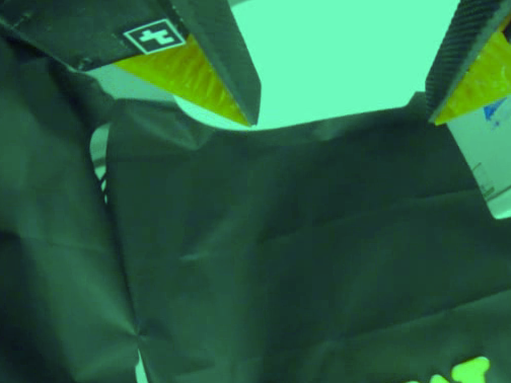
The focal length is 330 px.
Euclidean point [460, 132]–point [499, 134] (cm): 11.1
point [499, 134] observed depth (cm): 42.7
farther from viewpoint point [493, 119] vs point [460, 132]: point [460, 132]
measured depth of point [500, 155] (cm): 44.3
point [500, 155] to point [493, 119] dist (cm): 7.6
